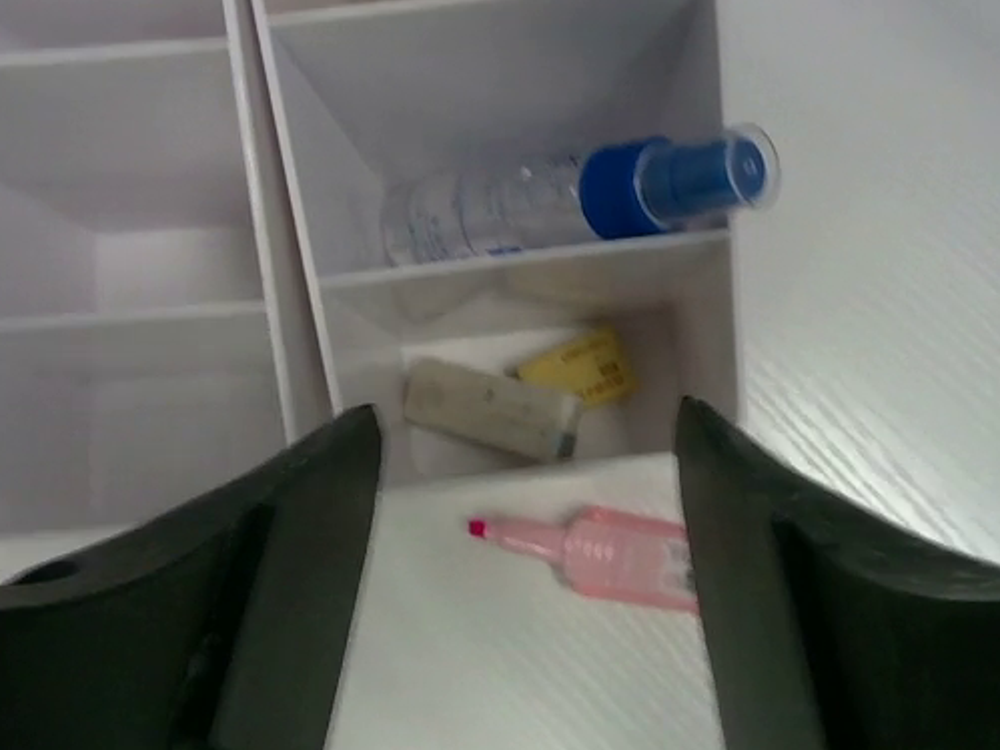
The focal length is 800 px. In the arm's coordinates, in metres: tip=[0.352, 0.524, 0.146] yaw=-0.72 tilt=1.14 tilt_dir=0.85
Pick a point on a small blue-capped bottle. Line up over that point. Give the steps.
Small blue-capped bottle: at (642, 187)
Going straight down, the gripper lands at: (534, 460)
Error right in the image ≈ 0.024 m
Error up in the image ≈ 0.050 m
Image right, in the arm's axes = (cos(yaw), sin(yaw)) = (cos(-0.72), sin(-0.72)) = (0.752, -0.659)
Image up, in the arm's axes = (-sin(yaw), cos(yaw)) = (0.659, 0.752)
Move = error right × image right + error up × image up = 0.024 × (0.752, -0.659) + 0.050 × (0.659, 0.752) = (0.051, 0.022) m
Target = tip + move = (0.352, 0.524) + (0.051, 0.022) = (0.403, 0.546) m
Distance to move = √(0.051² + 0.022²) = 0.056 m
Already lined up (within 0.02 m)? 0.056 ≥ 0.02, so no
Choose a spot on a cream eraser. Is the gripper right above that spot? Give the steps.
Cream eraser: at (508, 414)
Going straight down, the gripper lands at: (534, 460)
Error right in the image ≈ -0.008 m
Error up in the image ≈ 0.014 m
Image right, in the arm's axes = (cos(yaw), sin(yaw)) = (cos(-0.72), sin(-0.72)) = (0.752, -0.659)
Image up, in the arm's axes = (-sin(yaw), cos(yaw)) = (0.659, 0.752)
Move = error right × image right + error up × image up = -0.008 × (0.752, -0.659) + 0.014 × (0.659, 0.752) = (0.003, 0.016) m
Target = tip + move = (0.352, 0.524) + (0.003, 0.016) = (0.355, 0.540) m
Distance to move = √(0.003² + 0.016²) = 0.016 m
Lined up (within 0.02 m)? 0.016 < 0.02, so yes
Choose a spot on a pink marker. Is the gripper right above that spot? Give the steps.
Pink marker: at (616, 554)
Going straight down, the gripper lands at: (534, 460)
Error right in the image ≈ 0.024 m
Error up in the image ≈ -0.026 m
Image right, in the arm's axes = (cos(yaw), sin(yaw)) = (cos(-0.72), sin(-0.72)) = (0.752, -0.659)
Image up, in the arm's axes = (-sin(yaw), cos(yaw)) = (0.659, 0.752)
Move = error right × image right + error up × image up = 0.024 × (0.752, -0.659) + (-0.026) × (0.659, 0.752) = (0.001, -0.035) m
Target = tip + move = (0.352, 0.524) + (0.001, -0.035) = (0.353, 0.489) m
Distance to move = √(0.001² + (-0.035)²) = 0.035 m
Lined up (within 0.02 m)? 0.035 ≥ 0.02, so no
